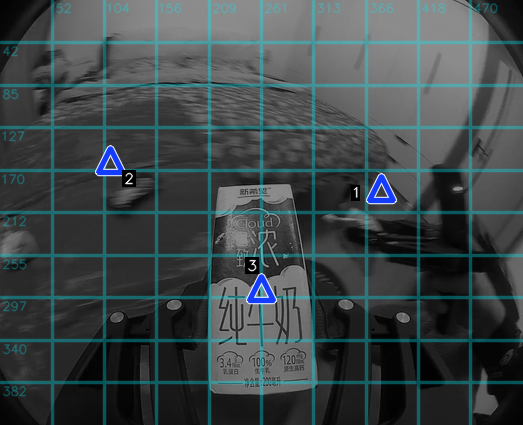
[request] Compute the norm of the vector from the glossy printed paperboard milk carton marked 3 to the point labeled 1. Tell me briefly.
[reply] 192.3 centimetres or so.
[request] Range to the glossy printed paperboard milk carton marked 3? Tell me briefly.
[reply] The camera is 9.0 centimetres from the glossy printed paperboard milk carton marked 3.
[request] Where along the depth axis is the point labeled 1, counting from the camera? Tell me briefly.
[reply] Roughly 161.9 centimetres from the viewpoint.
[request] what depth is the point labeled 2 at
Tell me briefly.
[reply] 30.2 centimetres.
